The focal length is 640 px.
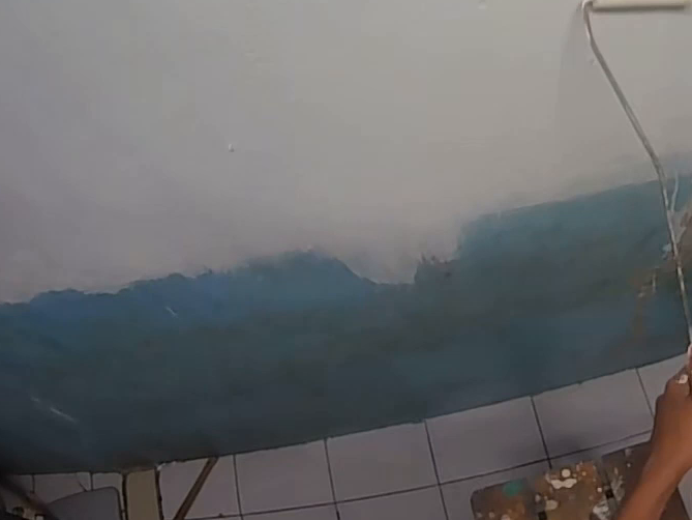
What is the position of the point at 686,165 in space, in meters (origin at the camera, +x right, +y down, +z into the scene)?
(0.498, -0.138, 0.835)

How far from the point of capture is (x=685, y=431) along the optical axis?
48.7 centimetres

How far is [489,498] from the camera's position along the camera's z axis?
0.883m

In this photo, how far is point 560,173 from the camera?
83.0 centimetres

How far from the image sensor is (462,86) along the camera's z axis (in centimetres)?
68.9

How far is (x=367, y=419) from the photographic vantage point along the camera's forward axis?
1.565 metres

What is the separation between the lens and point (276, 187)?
2.715ft

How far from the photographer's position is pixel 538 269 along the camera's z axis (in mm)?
1062

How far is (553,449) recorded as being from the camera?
5.031 ft

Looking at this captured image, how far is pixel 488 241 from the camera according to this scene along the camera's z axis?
97.6 centimetres
